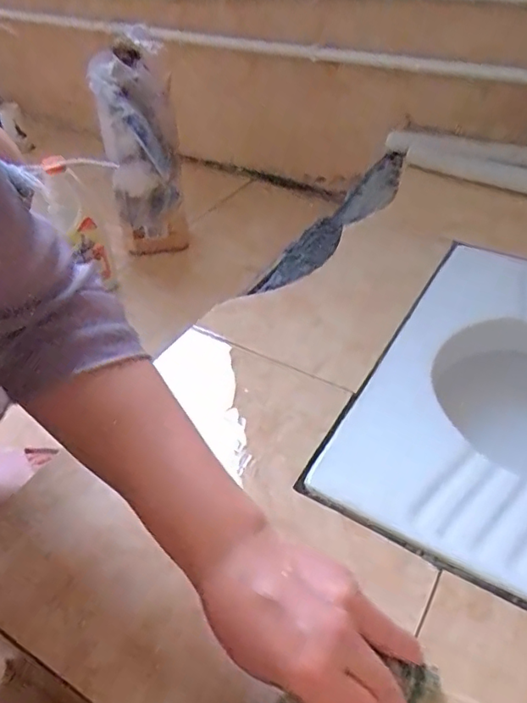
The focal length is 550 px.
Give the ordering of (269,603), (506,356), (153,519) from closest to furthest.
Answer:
(269,603) < (153,519) < (506,356)

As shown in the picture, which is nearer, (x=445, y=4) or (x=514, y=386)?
(x=514, y=386)

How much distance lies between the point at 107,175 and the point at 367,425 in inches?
25.99

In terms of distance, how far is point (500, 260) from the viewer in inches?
25.29

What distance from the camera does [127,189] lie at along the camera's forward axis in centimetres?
91.7

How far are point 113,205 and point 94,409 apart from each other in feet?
2.293

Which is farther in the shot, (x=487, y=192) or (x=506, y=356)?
(x=487, y=192)

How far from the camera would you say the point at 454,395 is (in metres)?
0.608

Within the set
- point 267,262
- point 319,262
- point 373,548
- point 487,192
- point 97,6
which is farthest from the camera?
point 97,6

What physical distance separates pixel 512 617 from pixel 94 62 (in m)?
0.847

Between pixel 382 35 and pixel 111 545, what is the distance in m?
0.937

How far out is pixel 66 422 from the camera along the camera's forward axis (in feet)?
0.999

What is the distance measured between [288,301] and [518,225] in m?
0.377

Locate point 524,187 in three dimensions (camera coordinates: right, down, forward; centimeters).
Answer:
(37.2, -23.3, 78.1)

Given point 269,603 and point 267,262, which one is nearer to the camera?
point 269,603

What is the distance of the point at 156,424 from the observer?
12.34 inches

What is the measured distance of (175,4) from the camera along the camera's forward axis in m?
1.086

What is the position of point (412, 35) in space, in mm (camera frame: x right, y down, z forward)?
(247, -524, 911)

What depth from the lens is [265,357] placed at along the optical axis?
525 mm

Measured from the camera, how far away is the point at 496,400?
1.975 ft

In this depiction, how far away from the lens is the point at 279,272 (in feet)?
2.122

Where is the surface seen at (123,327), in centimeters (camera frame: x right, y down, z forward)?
(-8.4, -1.4, 32.9)

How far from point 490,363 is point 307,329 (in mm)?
207
